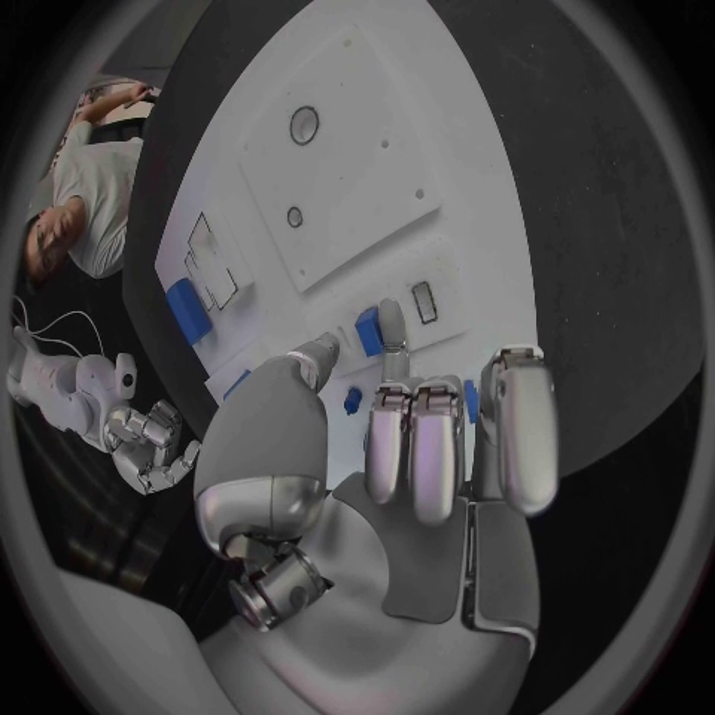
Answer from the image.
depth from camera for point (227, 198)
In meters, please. Somewhere near 0.134 meters.
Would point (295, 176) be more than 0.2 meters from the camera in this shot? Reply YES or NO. NO
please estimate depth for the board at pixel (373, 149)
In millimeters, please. Looks like 93 millimeters.
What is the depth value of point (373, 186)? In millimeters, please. The depth is 103 millimeters.
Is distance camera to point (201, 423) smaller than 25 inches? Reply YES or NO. YES
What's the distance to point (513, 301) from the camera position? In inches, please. Close to 4.4 inches.
